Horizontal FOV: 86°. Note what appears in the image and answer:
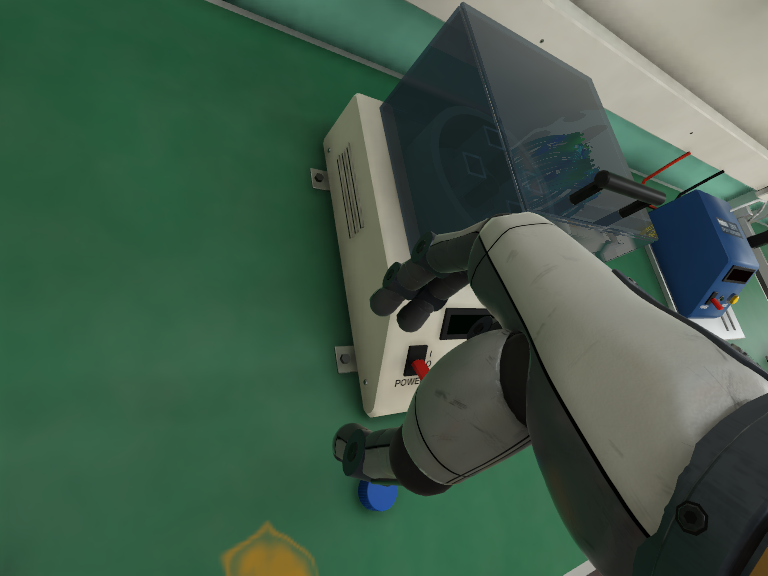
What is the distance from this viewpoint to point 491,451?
10.0 cm

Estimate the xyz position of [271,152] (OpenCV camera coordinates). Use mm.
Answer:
(-121, -146, 447)

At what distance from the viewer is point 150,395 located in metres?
0.306

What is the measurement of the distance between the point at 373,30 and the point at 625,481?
0.630 metres

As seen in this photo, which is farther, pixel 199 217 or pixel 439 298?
pixel 199 217

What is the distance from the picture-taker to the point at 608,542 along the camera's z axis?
6.8 centimetres

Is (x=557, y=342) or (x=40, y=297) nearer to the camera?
(x=557, y=342)

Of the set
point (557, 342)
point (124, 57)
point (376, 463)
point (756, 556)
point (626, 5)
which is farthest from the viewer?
point (626, 5)

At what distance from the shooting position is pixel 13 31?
0.345m

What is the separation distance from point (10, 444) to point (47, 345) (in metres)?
0.064

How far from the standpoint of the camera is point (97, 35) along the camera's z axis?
38.5 cm

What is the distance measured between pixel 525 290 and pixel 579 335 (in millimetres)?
23

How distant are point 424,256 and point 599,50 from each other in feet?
1.986

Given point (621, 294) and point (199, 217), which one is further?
point (199, 217)

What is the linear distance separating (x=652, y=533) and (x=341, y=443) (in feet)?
0.404

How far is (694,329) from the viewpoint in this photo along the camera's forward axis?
7.9 centimetres

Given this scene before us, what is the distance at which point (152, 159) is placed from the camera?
371 mm

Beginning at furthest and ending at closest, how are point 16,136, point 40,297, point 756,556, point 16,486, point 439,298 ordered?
point 16,136
point 40,297
point 16,486
point 439,298
point 756,556

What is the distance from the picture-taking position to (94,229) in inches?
12.81

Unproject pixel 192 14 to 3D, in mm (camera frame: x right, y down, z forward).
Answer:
(-210, -300, 455)

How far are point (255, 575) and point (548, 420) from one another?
315 millimetres

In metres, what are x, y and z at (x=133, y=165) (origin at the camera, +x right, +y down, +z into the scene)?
(-0.217, -0.106, 0.360)

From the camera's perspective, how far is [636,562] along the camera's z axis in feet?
0.206
